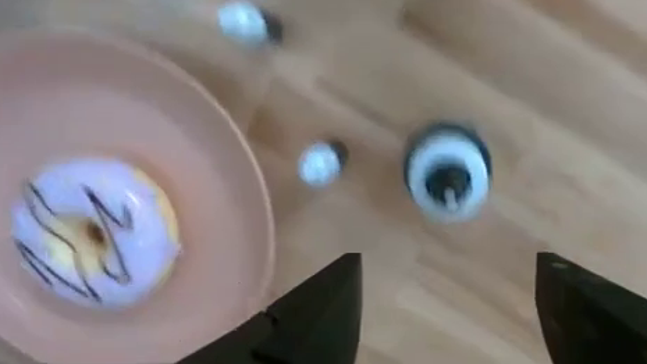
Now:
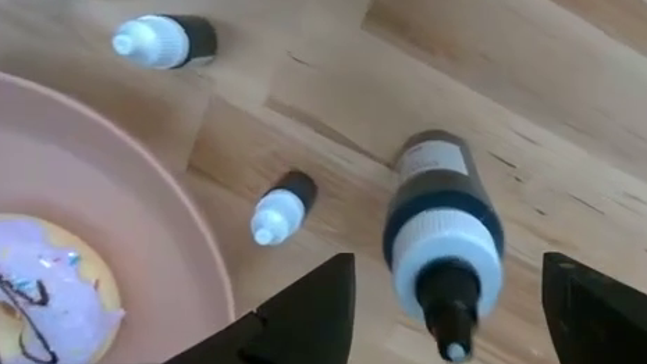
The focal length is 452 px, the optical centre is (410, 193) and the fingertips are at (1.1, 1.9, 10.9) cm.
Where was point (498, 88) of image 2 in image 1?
[502, 81]
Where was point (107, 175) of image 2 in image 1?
[185, 132]
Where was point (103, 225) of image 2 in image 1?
[174, 173]
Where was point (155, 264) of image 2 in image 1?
[211, 210]
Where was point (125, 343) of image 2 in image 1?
[180, 278]
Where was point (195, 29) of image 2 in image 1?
[269, 19]
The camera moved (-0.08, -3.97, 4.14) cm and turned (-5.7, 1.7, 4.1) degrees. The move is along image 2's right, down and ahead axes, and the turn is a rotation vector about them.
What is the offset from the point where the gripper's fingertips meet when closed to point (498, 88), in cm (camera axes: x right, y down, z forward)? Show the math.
In image 1: (502, 81)
Lens distortion: small
Without the rotation = (502, 81) rotated by (5.7, -1.7, -4.1) degrees = (481, 27)
Shift in y = 27 - 88 = -61 px
Pixels from centre = 27 - 193 = -166 px
Depth = (focal length * move down - pixels from centre * move ahead) / shift = (452 * (-3.97) - (-166) * 4.14) / (-61) = (-1794.44 - (-687.24)) / (-61) = -1107.2 / (-61) = 18.2 cm
Right of the camera = (x - centre x) * depth / focal length = (498 - 410) * 18.2 / 452 = 3.5 cm
Down from the camera = (y - centre y) * depth / focal length = (88 - 193) * 18.2 / 452 = -4.2 cm
Offset = (right, down, depth) - fingertips = (3.5, -4.2, 18.2) - (1.1, 1.9, 10.9) = (2.4, -6.1, 7.3) cm
Would closing now pinch that exact spot? no
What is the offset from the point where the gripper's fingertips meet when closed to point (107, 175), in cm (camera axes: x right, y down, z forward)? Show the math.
In image 1: (185, 132)
Lens distortion: small
Without the rotation = (185, 132) rotated by (5.7, -1.7, -4.1) degrees = (158, 102)
Shift in y = 102 - 175 = -73 px
Pixels from centre = 102 - 193 = -91 px
Depth = (focal length * move down - pixels from centre * move ahead) / shift = (452 * (-3.97) - (-91) * 4.14) / (-73) = (-1794.44 - (-376.74)) / (-73) = -1417.7 / (-73) = 19.4 cm
Right of the camera: about -13.2 cm
Down from the camera: about -0.7 cm
Offset = (right, down, depth) - fingertips = (-13.2, -0.7, 19.4) - (1.1, 1.9, 10.9) = (-14.3, -2.6, 8.5) cm
Would closing now pinch that exact spot? no
